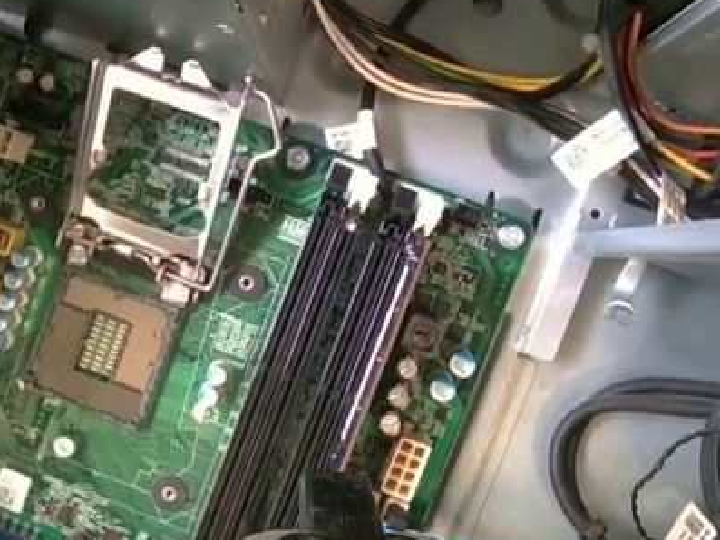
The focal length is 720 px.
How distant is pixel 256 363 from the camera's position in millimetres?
232

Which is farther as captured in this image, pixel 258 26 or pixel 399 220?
pixel 399 220

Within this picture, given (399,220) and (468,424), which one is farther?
(468,424)

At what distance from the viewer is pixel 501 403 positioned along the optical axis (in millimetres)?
248

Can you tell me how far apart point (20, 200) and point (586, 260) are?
18.6 centimetres

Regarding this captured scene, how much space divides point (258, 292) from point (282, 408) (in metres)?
0.038

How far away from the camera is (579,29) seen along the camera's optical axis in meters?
0.244

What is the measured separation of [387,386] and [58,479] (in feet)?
0.374

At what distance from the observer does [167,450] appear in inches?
9.10

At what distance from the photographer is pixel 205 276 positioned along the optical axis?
8.97 inches

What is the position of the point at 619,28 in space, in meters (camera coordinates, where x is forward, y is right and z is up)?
(0.193, 0.067, 0.063)

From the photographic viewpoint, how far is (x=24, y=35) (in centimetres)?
23.4

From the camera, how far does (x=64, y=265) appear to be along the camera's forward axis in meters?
0.227

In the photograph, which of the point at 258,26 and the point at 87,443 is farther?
the point at 87,443

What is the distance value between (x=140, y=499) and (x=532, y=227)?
156 mm

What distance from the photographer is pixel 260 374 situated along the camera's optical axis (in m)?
0.225

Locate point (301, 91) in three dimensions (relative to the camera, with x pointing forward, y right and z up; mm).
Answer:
(240, -20, 60)

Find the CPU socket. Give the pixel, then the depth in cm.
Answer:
(133,332), 22.7 cm
